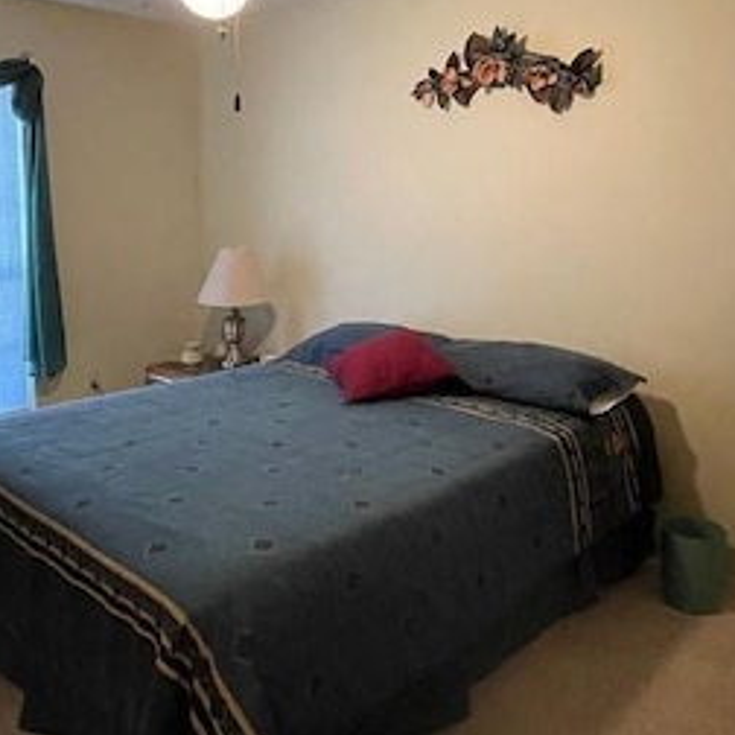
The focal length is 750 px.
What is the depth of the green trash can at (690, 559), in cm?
239.6
